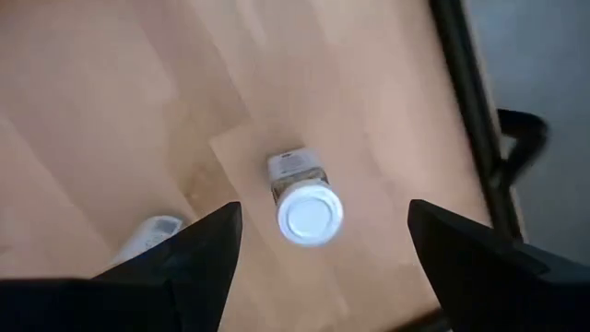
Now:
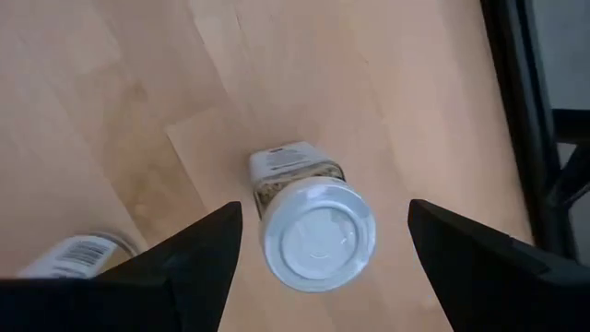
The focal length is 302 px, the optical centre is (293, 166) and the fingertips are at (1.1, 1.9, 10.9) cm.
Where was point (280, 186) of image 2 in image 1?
[286, 185]
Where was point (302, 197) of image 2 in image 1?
[299, 193]
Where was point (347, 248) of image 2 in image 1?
[326, 220]
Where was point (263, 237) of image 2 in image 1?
[277, 216]
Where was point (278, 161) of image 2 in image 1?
[286, 166]
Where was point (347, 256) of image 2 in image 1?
[326, 225]
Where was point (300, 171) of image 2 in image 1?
[298, 174]
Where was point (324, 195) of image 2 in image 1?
[311, 192]
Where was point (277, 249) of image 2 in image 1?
[285, 223]
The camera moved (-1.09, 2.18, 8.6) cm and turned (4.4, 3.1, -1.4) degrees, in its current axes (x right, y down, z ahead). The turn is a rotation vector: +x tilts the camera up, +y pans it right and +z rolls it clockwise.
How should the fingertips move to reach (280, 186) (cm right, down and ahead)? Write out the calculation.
In image 1: (286, 185)
Lens distortion: small
With the camera's turn undone = (286, 185) rotated by (-4.4, -3.1, 1.4) degrees = (269, 208)
Parallax in y = 208 − 186 = 22 px
Pixels from centre = 208 − 166 = 42 px
Depth = (focal length × move down − pixels from centre × move ahead) ÷ parallax = (302 × 2.18 − 42 × 8.6) ÷ 22 = (658.36 − 361.2) ÷ 22 = 297.16 ÷ 22 = 13.5 cm
Right of the camera = (x − centre x) × depth ÷ focal length = (280 − 293) × 13.5 ÷ 302 = -0.6 cm
Down from the camera = (y − centre y) × depth ÷ focal length = (186 − 166) × 13.5 ÷ 302 = 0.9 cm
From the fingertips = (right, down, depth) − fingertips = (-0.6, 0.9, 13.5) − (1.1, 1.9, 10.9) = (-1.7, -1.0, 2.6) cm
Between the fingers? no
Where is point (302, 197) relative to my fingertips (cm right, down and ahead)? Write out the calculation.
In image 1: (299, 193)
Lens distortion: small
With the camera's turn undone = (299, 193) rotated by (-4.4, -3.1, 1.4) degrees = (282, 217)
Parallax in x = 282 − 302 = -20 px
Pixels from centre = 282 − 293 = -11 px
Depth = (focal length × move right − pixels from centre × move ahead) ÷ parallax = (302 × (-1.09) − (-11) × 8.6) ÷ (-20) = (-329.18 − (-94.6)) ÷ (-20) = -234.58 ÷ (-20) = 11.7 cm
Right of the camera = (x − centre x) × depth ÷ focal length = (302 − 293) × 11.7 ÷ 302 = 0.3 cm
Down from the camera = (y − centre y) × depth ÷ focal length = (197 − 166) × 11.7 ÷ 302 = 1.2 cm
From the fingertips = (right, down, depth) − fingertips = (0.3, 1.2, 11.7) − (1.1, 1.9, 10.9) = (-0.8, -0.7, 0.8) cm
Between the fingers? maybe
